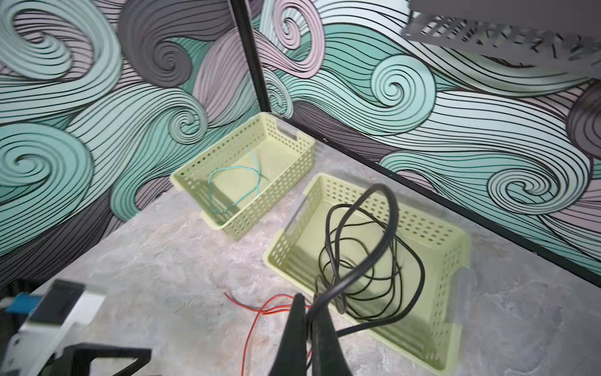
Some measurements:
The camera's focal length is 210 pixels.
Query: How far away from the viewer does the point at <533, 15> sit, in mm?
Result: About 169 mm.
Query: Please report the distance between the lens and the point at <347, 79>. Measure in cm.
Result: About 49.4 cm.
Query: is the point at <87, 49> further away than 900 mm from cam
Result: No.
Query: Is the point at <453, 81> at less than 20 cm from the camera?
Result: No.
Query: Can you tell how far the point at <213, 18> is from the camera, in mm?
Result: About 513 mm.
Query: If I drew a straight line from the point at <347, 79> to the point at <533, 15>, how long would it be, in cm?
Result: About 35.2 cm.
